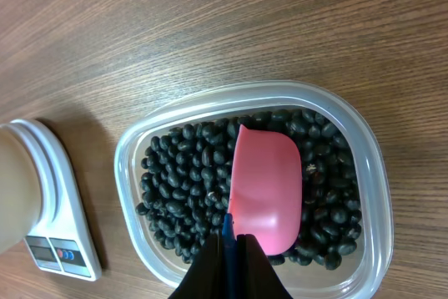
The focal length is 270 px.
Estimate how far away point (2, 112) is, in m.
0.402
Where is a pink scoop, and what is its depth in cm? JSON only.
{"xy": [265, 191], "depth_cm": 13.7}
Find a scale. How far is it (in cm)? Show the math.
Location: (57, 240)
Endpoints: (23, 119), (69, 275)
Apparent span = sqrt((69 - 23)**2 + (275 - 119)**2) = 163 px
Physical span ~ 21.6 cm
Distance = focal length * physical span / apparent span = 270 * 21.6 / 163 = 35.8 cm
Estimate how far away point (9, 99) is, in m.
0.384
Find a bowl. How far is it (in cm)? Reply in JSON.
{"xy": [241, 98], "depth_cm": 13.1}
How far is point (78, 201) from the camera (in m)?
0.332
